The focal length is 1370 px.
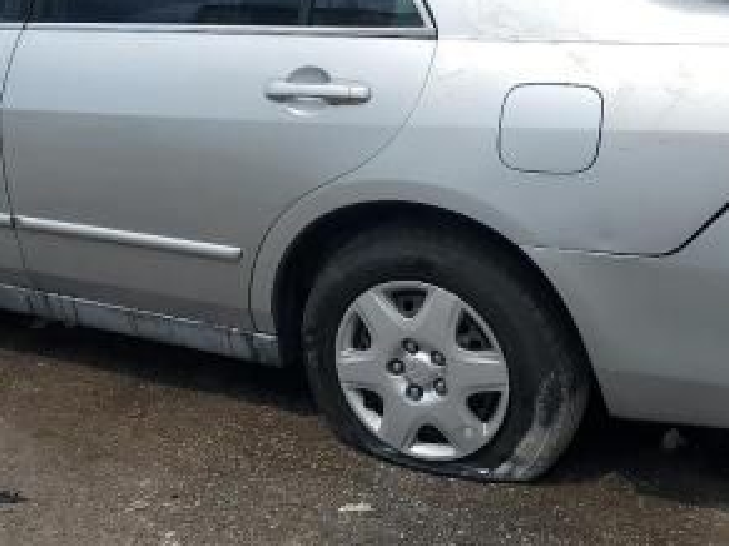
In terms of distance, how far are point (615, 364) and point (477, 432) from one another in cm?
41

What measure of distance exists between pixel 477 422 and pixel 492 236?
469mm

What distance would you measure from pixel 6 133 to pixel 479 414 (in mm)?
1512

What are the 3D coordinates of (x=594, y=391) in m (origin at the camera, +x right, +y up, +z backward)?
(0.55, -0.28, -3.29)

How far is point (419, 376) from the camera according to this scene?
3.33 m

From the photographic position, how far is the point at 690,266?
2855 millimetres

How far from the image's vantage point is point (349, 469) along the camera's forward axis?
349cm

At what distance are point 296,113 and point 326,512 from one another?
3.13 feet

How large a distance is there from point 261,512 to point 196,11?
1.27 m

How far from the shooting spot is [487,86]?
9.82 ft

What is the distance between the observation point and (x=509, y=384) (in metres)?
3.19

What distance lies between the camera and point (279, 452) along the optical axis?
3.60m

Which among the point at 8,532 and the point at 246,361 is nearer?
the point at 8,532

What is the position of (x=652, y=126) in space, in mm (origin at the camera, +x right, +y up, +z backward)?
(588, 300, -2817)

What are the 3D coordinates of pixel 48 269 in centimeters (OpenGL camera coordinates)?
(-89, 1, -385)

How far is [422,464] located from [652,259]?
0.85 meters

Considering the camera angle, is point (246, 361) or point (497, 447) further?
point (246, 361)

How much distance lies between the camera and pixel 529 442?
3235 millimetres

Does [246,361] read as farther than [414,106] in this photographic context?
Yes

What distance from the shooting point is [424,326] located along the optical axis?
10.6ft

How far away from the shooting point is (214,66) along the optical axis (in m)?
3.37
